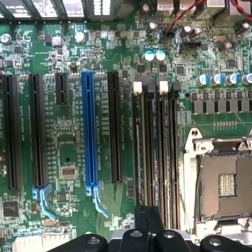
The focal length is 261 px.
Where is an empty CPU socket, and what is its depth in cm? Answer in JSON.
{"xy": [227, 182], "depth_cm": 22.5}
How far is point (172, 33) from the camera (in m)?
0.202
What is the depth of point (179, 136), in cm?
22.2
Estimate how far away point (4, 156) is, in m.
0.205
